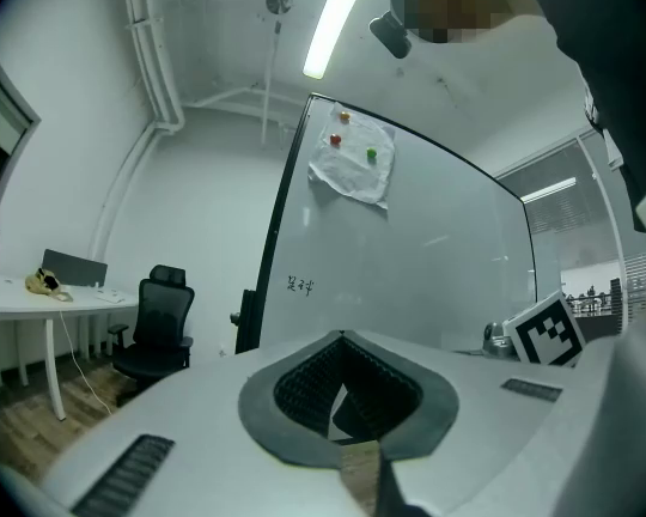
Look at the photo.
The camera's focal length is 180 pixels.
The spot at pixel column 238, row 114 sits 214 cm from the camera.
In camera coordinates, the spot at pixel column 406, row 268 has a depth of 39 cm.
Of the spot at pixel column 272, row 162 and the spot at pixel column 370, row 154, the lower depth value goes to the spot at pixel column 370, row 154.
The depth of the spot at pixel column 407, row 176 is 44 cm.
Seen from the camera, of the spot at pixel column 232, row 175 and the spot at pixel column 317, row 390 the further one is the spot at pixel column 232, row 175.
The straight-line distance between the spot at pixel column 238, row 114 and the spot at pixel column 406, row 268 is 315 cm.
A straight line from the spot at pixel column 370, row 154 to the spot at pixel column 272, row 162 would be 222 cm long.
